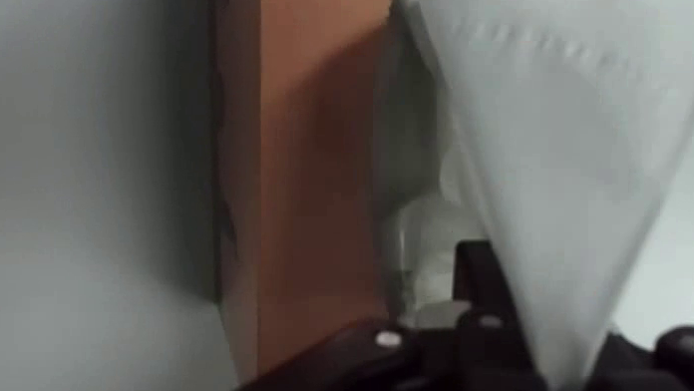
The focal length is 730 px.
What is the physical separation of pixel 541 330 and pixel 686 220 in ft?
1.191

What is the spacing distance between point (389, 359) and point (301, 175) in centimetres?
12.0

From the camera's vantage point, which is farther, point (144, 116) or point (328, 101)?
point (144, 116)

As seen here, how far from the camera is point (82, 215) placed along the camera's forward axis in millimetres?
333

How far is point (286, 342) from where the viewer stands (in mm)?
247

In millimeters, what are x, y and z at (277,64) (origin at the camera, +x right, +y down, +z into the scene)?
(-20, -38, 216)

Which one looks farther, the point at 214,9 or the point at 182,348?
the point at 182,348

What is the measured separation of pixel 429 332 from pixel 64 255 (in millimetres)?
250

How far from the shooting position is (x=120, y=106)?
0.322 meters

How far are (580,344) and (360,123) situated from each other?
123 millimetres

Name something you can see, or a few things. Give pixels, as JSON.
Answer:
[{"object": "tissue", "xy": [556, 120]}]

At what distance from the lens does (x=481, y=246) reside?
6.35 inches

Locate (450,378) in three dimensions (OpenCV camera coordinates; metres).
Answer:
(0.017, 0.030, 0.121)

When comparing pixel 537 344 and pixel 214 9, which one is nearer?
pixel 537 344

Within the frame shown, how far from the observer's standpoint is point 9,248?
0.329m

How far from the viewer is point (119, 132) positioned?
0.326 metres

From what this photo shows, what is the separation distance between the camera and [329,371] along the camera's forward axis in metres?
0.111

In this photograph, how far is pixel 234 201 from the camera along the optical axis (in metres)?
0.282
